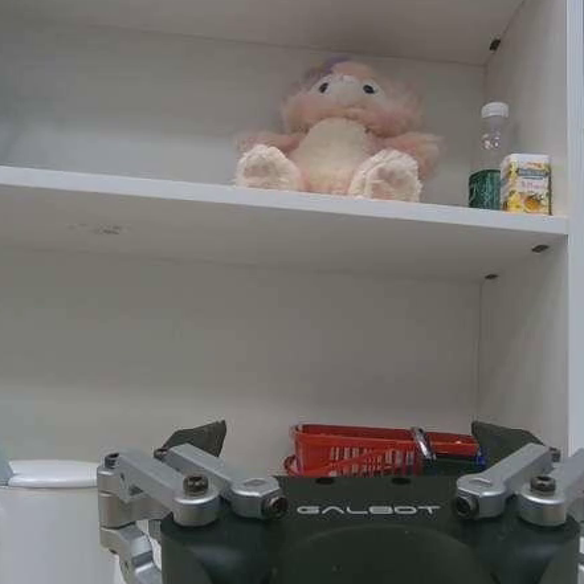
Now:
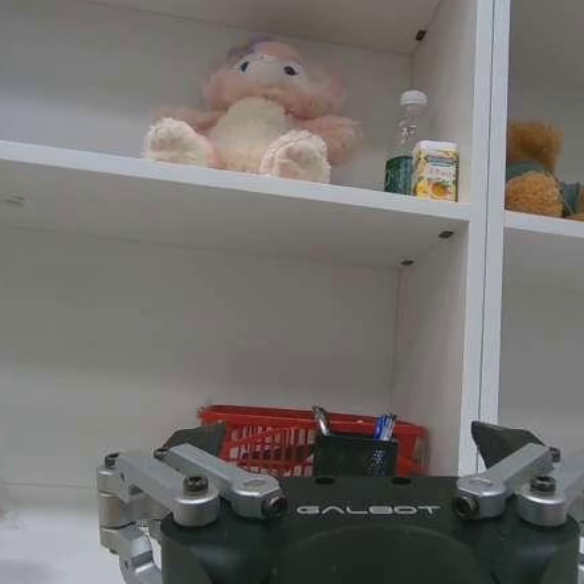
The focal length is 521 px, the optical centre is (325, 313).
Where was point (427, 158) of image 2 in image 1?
[518, 171]
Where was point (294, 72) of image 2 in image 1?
[373, 90]
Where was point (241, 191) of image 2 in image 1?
[336, 214]
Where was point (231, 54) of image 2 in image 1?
[308, 76]
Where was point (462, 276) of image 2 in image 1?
[562, 291]
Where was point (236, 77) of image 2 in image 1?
[315, 98]
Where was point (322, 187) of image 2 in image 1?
[413, 206]
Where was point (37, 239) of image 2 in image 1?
[126, 264]
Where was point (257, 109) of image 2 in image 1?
[339, 129]
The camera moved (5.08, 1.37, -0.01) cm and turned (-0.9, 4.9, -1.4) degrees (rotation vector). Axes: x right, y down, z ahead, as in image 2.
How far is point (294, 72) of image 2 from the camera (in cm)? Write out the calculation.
In image 1: (373, 90)
Lens distortion: small
Without the rotation = (373, 90) rotated by (0.9, -4.9, 1.4) degrees = (334, 82)
Parallax in x = 334 - 294 = 40 px
Pixels from centre = 334 - 325 = 9 px
Depth = (focal length * move right - pixels from centre * move ahead) / parallax = (521 * 5.08 - 9 * (-0.01)) / 40 = (2646.68 - (-0.09)) / 40 = 2646.77 / 40 = 66.2 cm
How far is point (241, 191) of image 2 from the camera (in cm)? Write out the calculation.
In image 1: (336, 214)
Lens distortion: small
Without the rotation = (336, 214) rotated by (0.9, -4.9, 1.4) degrees = (294, 205)
Parallax in x = 294 - 241 = 53 px
Pixels from centre = 294 - 325 = -31 px
Depth = (focal length * move right - pixels from centre * move ahead) / parallax = (521 * 5.08 - (-31) * (-0.01)) / 53 = (2646.68 - 0.31) / 53 = 2646.37 / 53 = 49.9 cm
